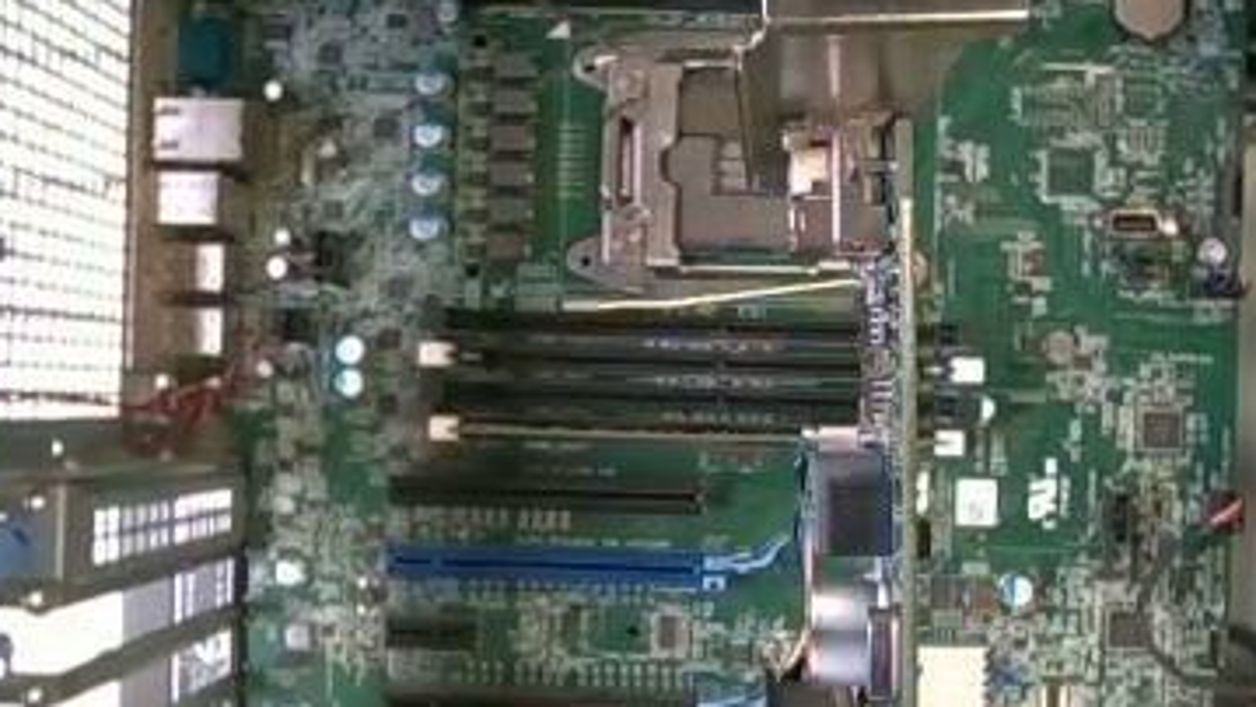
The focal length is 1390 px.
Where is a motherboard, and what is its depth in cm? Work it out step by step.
Location: (586, 316)
Endpoints: (220, 398), (1231, 427)
Size in pixels = √((1231 - 220)² + (427 - 398)²) = 1011 px
Real size ≈ 29.1 cm
Depth = focal length × real size / size in pixels = 1390 × 29.1 / 1011 = 40.0 cm
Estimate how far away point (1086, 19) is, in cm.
39.7
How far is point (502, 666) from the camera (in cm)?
39.7
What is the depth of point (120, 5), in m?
0.35
